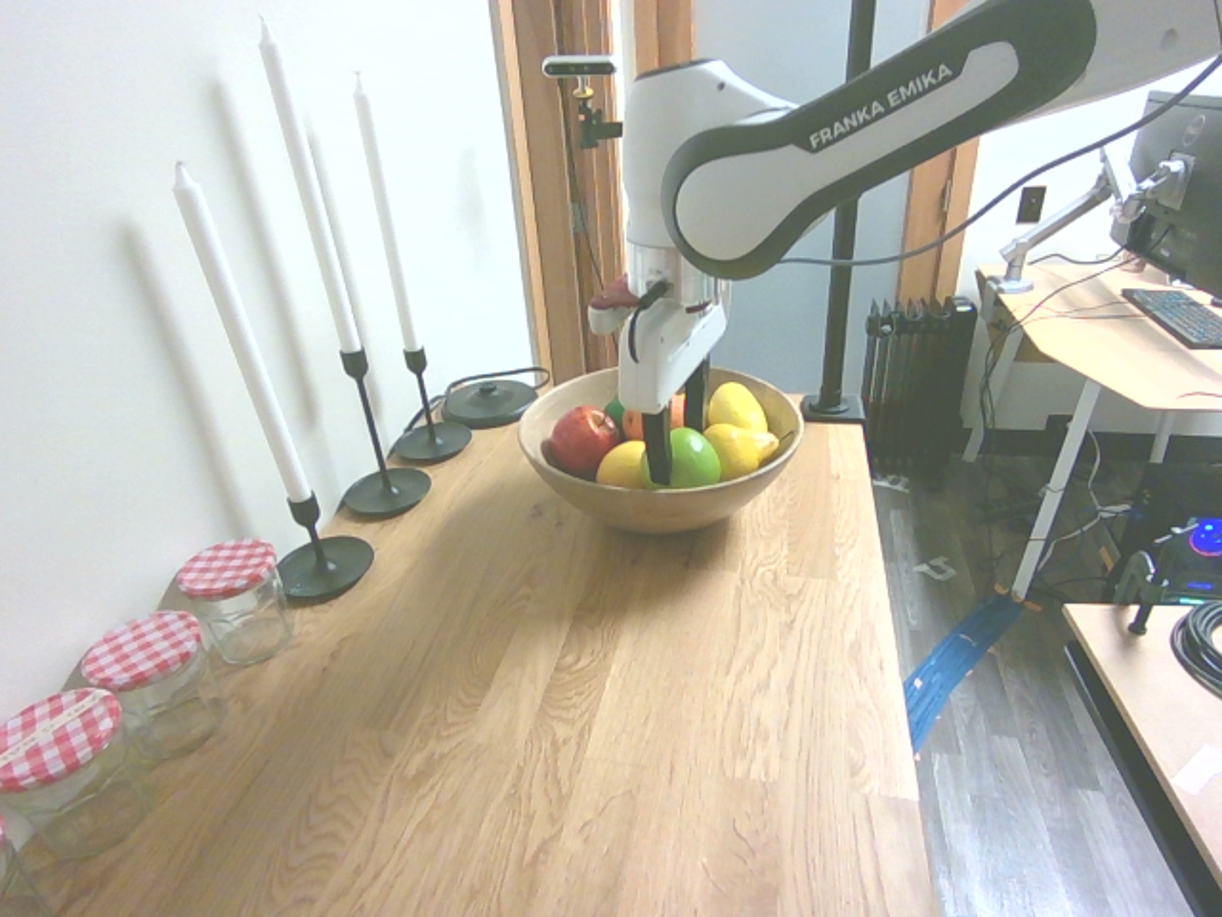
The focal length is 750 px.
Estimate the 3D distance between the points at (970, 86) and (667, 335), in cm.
27.4
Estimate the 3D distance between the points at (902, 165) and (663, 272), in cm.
22.0
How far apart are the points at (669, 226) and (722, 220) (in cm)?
4.4
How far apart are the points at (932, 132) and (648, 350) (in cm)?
25.2
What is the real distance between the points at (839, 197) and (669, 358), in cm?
20.8
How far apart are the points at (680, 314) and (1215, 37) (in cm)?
36.6
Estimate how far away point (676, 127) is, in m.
0.559
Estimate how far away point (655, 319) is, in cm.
60.8
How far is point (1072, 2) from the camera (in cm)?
38.3
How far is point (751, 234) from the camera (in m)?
0.479
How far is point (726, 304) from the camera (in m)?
0.748
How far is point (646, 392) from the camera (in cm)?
61.5
